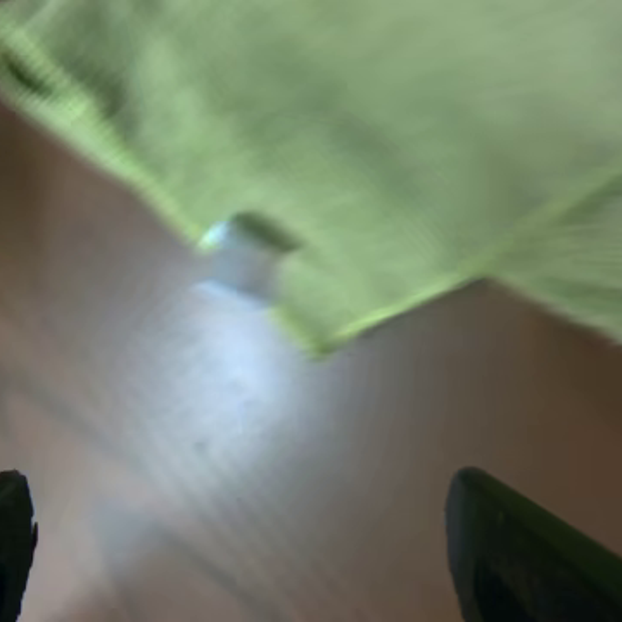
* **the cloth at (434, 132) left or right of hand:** right
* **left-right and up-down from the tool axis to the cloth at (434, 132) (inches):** 2.4 to the right and 2.0 up
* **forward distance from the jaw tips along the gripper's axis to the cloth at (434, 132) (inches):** 4.0
